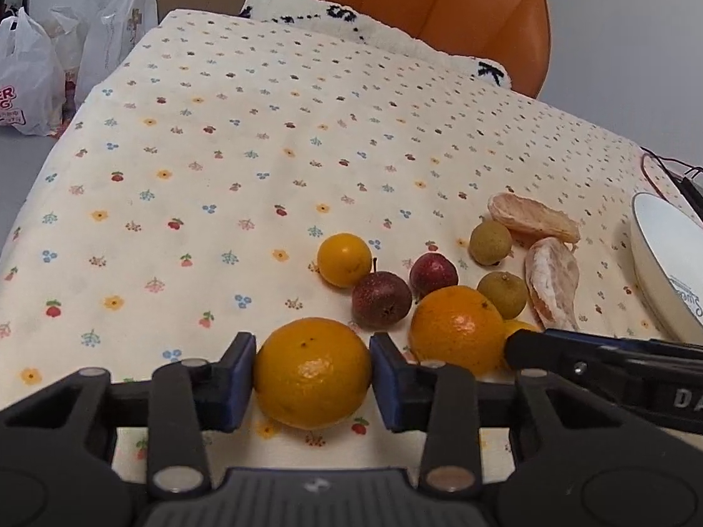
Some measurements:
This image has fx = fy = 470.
Any idea how wide the small orange fruit at (x=343, y=253) is? Reply in plain English.
2.5 centimeters or so.
Camera-to-small orange fruit at (x=343, y=253) range? Reply in plain English.
20.8 centimeters, roughly.
How far from the camera would you say the white plate at (x=700, y=296) is? Reply in plain English.
The camera is 32.5 centimeters from the white plate at (x=700, y=296).
How far from the white plate at (x=700, y=296) is the small orange fruit at (x=343, y=253)? Reply in plain English.
Looks like 37.5 centimeters.
